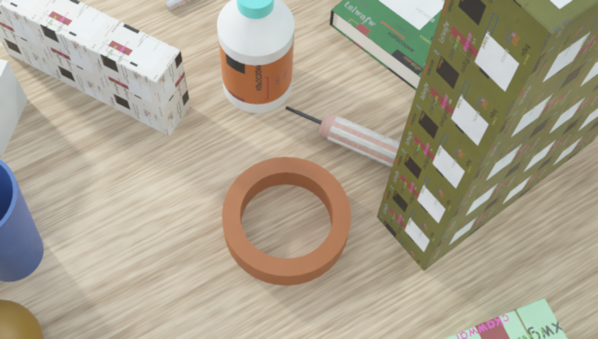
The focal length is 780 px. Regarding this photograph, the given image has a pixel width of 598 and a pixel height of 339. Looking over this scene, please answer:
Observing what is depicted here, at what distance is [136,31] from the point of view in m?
0.630

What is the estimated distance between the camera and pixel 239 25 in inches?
24.16

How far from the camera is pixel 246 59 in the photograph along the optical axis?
628 mm

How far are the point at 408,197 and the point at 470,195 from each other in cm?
7.0

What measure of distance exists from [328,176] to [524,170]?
0.159m

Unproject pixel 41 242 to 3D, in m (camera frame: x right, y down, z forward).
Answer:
(-0.208, 0.059, 0.627)

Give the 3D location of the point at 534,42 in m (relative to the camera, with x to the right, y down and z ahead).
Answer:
(0.110, -0.059, 0.361)

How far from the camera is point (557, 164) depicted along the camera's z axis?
665mm

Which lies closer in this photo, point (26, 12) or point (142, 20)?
point (26, 12)

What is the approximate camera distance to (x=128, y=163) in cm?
67.5

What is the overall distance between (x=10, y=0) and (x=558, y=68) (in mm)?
449

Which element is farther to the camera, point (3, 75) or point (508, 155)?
point (3, 75)

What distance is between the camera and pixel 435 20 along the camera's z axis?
72.5cm

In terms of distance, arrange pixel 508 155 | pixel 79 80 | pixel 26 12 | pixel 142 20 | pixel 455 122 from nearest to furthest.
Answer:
1. pixel 455 122
2. pixel 508 155
3. pixel 26 12
4. pixel 79 80
5. pixel 142 20

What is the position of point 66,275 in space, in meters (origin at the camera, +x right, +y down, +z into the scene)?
(-0.188, 0.086, 0.628)

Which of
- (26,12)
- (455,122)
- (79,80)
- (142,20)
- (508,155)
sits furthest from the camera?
(142,20)

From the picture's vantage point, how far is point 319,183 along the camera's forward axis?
64.6cm

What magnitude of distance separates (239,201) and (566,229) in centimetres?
27.9

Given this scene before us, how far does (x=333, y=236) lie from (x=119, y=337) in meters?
0.186

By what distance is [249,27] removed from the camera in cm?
61.1

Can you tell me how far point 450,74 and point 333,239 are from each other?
224mm

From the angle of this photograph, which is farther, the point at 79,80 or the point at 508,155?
the point at 79,80

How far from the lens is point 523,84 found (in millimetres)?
387
